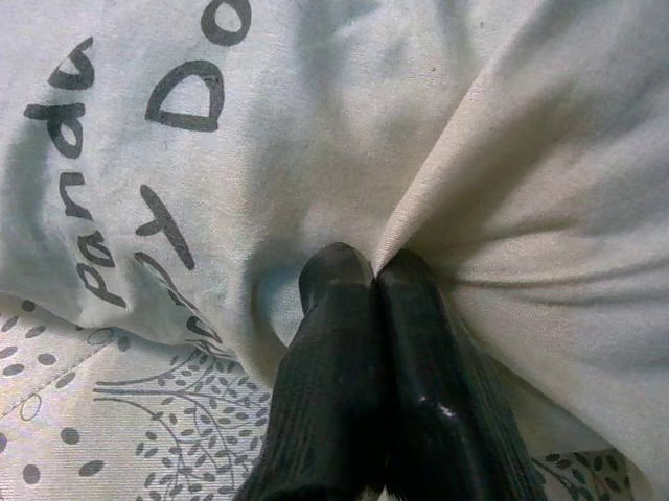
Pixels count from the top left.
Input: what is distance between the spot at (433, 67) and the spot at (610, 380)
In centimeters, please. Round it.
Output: 7 cm
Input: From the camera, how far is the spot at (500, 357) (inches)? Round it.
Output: 4 in
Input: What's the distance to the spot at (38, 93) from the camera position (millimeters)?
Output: 105 mm
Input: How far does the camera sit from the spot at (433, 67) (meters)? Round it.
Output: 0.08 m
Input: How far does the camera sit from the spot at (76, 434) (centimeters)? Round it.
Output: 17 cm
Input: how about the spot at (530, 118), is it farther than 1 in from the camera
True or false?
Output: true
